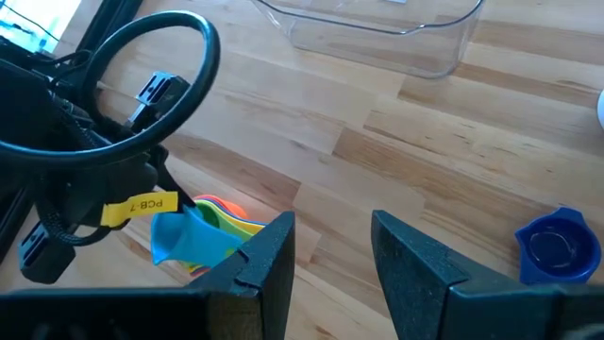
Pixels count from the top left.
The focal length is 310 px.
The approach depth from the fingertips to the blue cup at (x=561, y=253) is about 12.6 centimeters.
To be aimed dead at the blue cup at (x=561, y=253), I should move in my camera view down.
